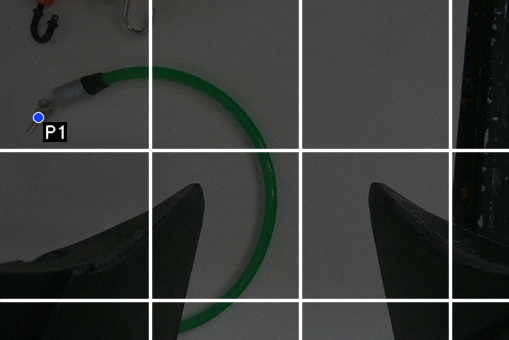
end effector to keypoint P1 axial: 7.8 in
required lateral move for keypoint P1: left
